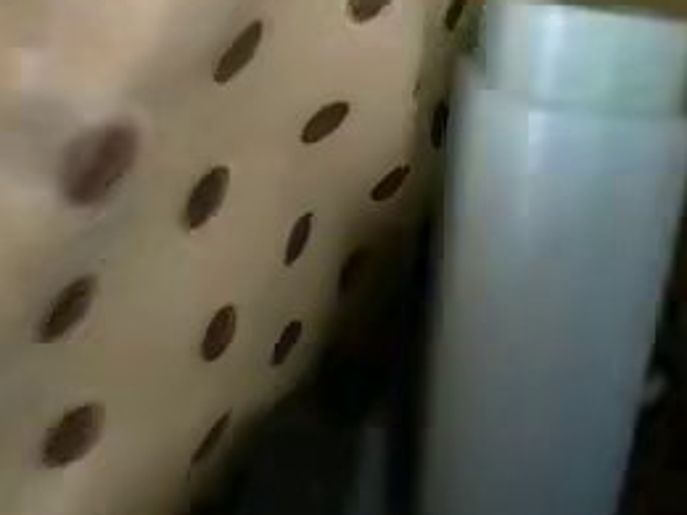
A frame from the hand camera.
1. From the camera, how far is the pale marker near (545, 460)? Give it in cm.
Depth: 7.7 cm.
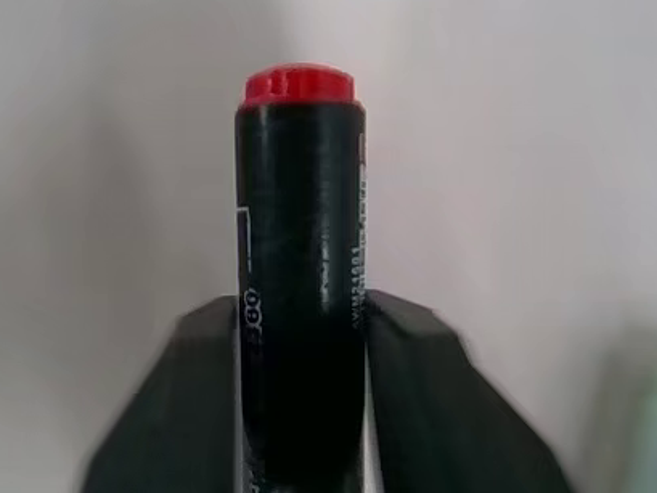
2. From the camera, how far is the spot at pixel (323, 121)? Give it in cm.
Depth: 8.6 cm.
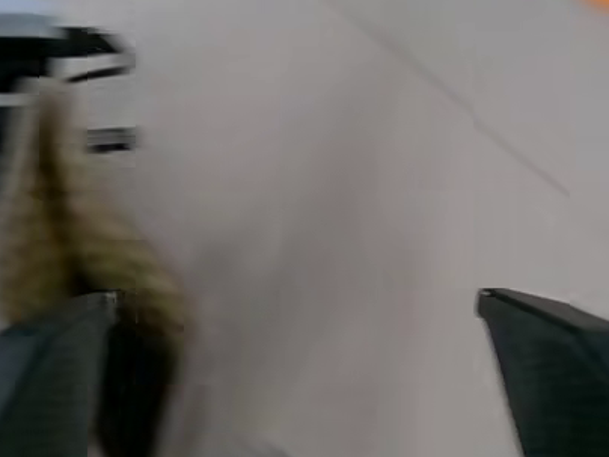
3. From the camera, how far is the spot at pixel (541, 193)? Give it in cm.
Depth: 41.1 cm.
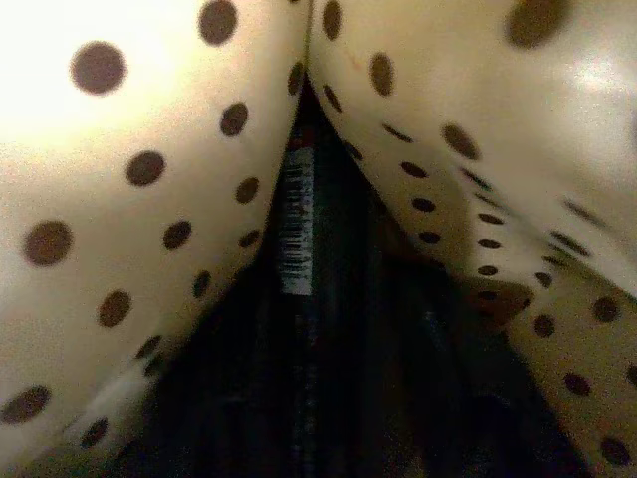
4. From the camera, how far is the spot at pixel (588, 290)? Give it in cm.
Depth: 7.3 cm.
